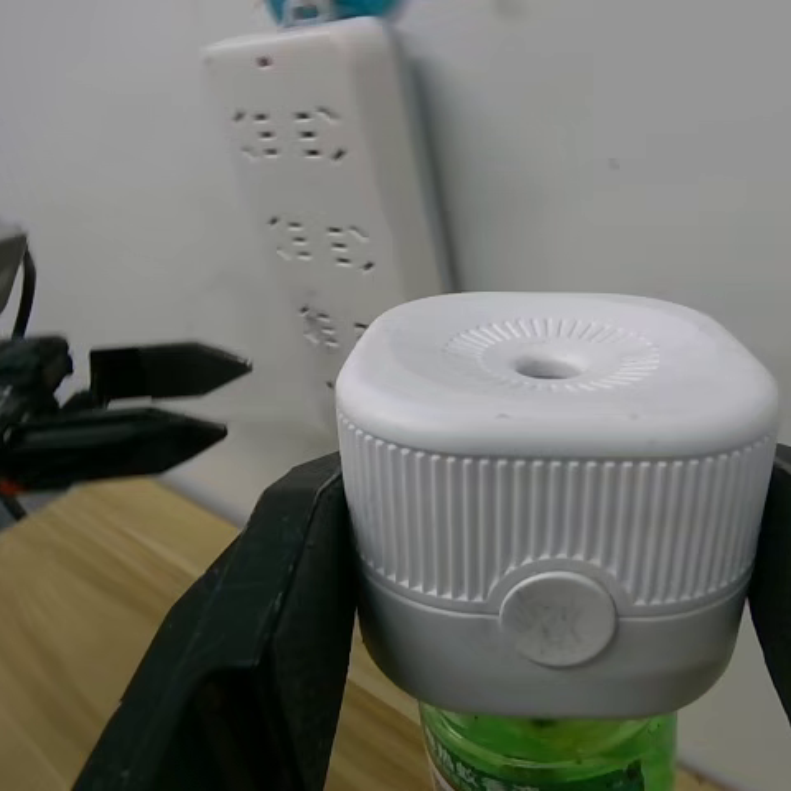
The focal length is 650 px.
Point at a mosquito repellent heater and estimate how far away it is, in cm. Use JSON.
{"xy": [557, 478], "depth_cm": 6.7}
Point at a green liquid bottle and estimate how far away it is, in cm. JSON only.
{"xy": [541, 750], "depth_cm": 8.3}
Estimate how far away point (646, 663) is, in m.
0.075
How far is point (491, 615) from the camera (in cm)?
7.2
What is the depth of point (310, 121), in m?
0.208
